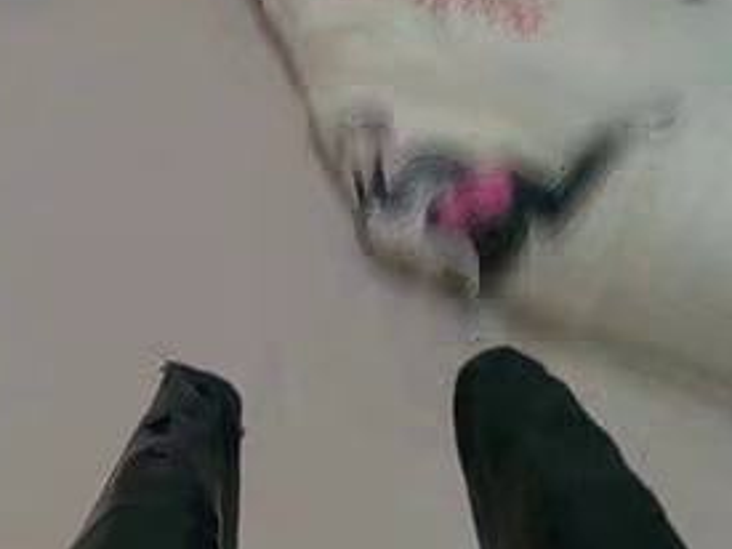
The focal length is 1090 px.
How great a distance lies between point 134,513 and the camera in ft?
0.247

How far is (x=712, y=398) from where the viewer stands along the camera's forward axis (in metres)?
0.520

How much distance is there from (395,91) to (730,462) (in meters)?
0.258

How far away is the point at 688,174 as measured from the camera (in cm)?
49.2

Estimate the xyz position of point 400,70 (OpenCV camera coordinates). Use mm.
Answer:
(18, -114, 623)

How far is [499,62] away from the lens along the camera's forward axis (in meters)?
0.637

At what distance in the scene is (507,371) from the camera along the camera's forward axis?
10.5cm

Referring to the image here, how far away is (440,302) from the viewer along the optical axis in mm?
569

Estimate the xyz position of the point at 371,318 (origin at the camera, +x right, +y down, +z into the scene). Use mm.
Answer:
(1, 23, 562)

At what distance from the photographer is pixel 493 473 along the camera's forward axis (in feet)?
0.312

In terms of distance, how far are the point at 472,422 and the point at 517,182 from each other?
42.7 centimetres

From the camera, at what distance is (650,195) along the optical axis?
0.494 m

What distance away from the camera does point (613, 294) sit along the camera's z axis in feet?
1.679

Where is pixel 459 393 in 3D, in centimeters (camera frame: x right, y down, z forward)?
(0.9, 1.2, 10.9)

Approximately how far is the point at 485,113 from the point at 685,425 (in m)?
0.190
